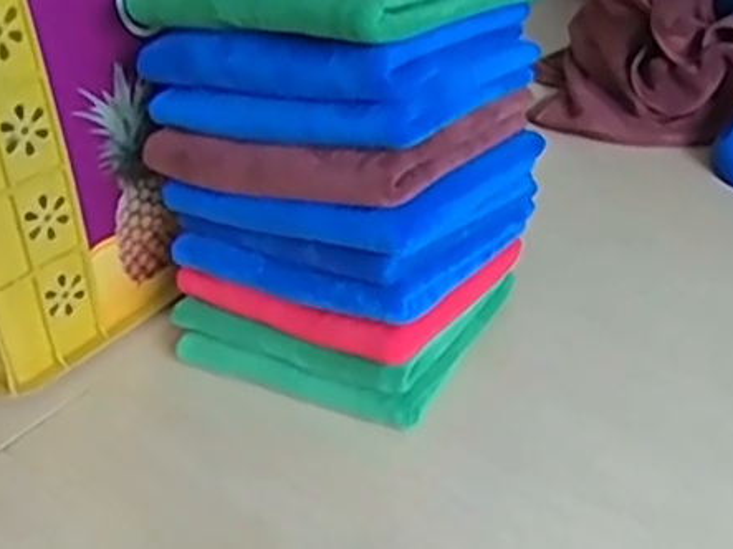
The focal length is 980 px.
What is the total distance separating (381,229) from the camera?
1.678 ft

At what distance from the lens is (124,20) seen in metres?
0.61

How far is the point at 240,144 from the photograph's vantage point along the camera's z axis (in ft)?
1.80

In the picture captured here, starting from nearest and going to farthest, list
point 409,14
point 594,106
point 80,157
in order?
point 409,14 → point 80,157 → point 594,106

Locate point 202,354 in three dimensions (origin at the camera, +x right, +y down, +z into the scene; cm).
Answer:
(-10.8, 5.3, 64.3)

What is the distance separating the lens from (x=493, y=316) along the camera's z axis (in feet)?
2.20

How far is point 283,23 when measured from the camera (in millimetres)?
499

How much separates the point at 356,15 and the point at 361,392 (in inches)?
9.17

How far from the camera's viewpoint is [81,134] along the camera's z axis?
1.994 feet

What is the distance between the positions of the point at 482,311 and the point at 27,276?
11.55 inches

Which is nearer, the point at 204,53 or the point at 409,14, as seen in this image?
the point at 409,14

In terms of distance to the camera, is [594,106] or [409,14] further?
[594,106]

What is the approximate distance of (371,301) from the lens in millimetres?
545

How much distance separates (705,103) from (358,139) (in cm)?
49.9

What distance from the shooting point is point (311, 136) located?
520 millimetres

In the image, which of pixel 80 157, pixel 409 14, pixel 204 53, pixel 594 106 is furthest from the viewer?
pixel 594 106

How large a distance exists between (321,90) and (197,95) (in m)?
0.09

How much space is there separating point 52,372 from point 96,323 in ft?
0.16

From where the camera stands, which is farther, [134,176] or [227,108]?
[134,176]

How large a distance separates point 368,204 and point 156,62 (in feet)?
0.52

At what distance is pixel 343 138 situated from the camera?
0.51m

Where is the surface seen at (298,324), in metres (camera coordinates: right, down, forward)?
(-0.041, 0.031, 0.593)

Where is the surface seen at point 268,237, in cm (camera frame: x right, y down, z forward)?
(-5.7, -2.2, 56.5)
